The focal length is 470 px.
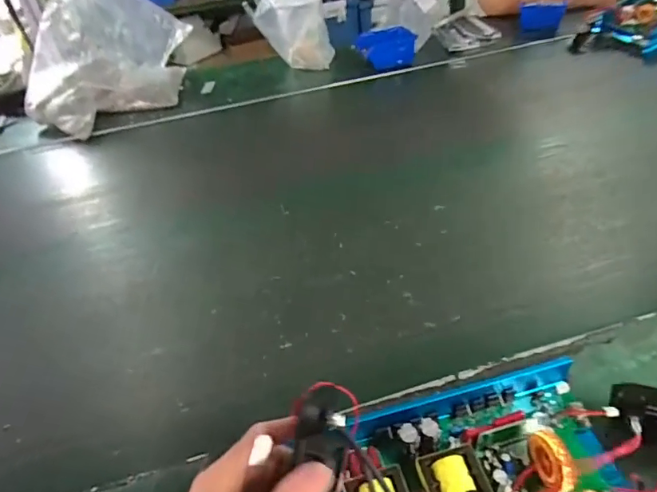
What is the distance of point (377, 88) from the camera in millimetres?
1171

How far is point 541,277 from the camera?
60.5cm

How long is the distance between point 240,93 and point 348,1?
5.786 ft

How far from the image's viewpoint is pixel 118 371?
1098 millimetres

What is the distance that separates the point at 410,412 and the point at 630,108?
960mm

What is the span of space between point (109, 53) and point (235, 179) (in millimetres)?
391

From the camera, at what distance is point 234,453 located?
0.32 m

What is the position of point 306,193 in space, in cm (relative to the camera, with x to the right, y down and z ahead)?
(-5.8, -14.2, 125.7)

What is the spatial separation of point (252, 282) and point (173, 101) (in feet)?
1.58

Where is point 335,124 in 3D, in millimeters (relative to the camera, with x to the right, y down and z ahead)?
(18, -317, 1221)

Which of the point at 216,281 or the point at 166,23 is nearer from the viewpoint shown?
the point at 166,23

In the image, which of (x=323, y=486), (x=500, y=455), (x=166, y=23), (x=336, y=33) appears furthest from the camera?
(x=336, y=33)

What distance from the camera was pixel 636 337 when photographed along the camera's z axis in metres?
0.48

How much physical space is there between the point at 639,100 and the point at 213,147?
0.97 meters

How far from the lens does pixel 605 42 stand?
1.03 m

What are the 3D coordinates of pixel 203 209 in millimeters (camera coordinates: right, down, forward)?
(-313, -93, 1184)

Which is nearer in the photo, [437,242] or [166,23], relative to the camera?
[437,242]

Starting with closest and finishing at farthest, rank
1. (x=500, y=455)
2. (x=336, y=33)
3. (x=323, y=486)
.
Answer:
(x=323, y=486), (x=500, y=455), (x=336, y=33)

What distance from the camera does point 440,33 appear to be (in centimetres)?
115.9

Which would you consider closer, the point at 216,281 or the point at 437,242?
the point at 437,242

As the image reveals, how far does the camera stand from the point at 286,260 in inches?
49.42

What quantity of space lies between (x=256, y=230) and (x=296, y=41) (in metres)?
0.48

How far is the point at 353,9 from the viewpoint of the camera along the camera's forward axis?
2.57 metres
